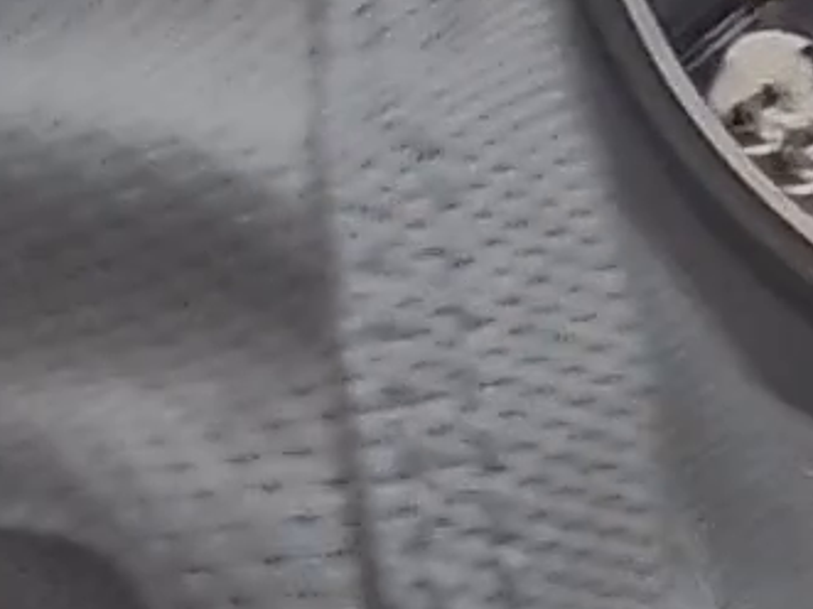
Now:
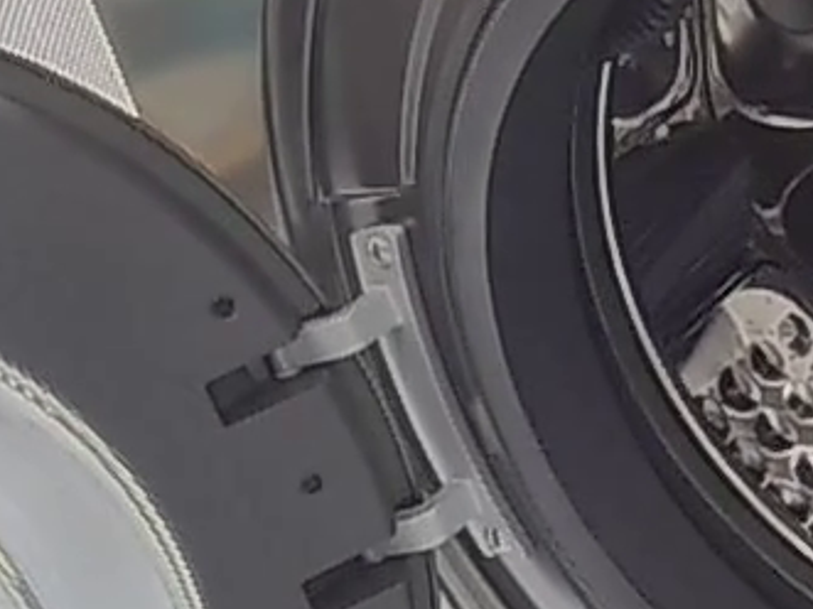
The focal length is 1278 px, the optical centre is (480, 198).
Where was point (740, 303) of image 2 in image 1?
[745, 45]
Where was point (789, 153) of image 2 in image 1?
out of view
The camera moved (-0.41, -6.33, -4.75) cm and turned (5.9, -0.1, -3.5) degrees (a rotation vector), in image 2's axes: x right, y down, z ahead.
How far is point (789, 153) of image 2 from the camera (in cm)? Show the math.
In image 1: out of view, so can't triangulate
Depth by eye ≈ 65.4 cm
